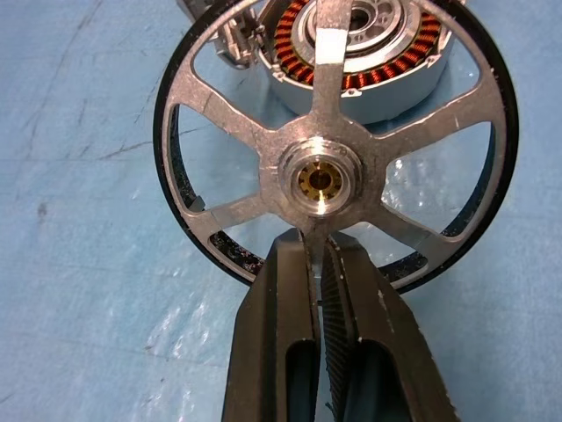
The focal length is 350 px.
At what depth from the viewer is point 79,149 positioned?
209 mm

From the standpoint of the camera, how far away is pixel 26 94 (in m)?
0.238

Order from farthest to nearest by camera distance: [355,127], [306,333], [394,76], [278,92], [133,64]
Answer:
[133,64] → [278,92] → [394,76] → [355,127] → [306,333]

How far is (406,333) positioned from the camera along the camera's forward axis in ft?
0.204

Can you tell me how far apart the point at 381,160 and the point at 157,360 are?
130mm

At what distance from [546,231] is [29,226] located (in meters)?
0.257

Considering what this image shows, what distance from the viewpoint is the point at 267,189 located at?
0.311ft

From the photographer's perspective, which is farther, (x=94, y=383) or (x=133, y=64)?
(x=133, y=64)

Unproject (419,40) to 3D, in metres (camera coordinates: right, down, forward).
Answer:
(0.059, -0.075, 0.149)

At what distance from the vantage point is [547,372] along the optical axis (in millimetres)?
120

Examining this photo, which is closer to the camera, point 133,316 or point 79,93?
point 133,316

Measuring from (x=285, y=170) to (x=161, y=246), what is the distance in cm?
10.6

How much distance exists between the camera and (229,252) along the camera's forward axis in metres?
0.113

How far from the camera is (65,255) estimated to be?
183 mm

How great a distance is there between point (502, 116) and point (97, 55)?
25.4 centimetres

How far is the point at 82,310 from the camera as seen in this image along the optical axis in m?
0.169

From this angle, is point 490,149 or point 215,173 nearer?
point 490,149

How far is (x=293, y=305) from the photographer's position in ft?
0.218

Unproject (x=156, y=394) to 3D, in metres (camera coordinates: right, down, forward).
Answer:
(-0.054, 0.078, 0.148)

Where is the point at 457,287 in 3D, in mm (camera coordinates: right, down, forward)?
(69, 29, 135)

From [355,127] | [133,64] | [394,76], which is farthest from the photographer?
[133,64]

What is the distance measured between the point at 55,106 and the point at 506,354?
11.10 inches
